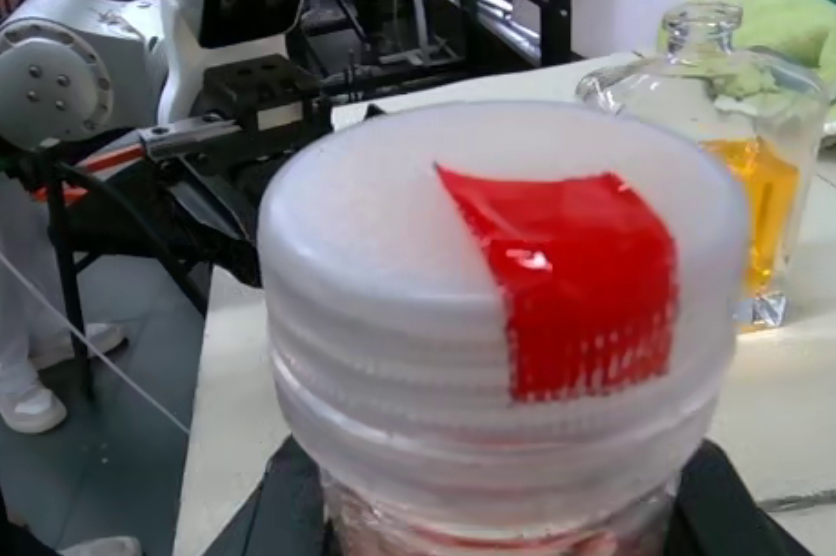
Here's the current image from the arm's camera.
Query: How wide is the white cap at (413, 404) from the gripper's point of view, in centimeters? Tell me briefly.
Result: Just about 3.7 centimeters.
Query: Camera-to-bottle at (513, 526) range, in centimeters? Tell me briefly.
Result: Close to 5.7 centimeters.
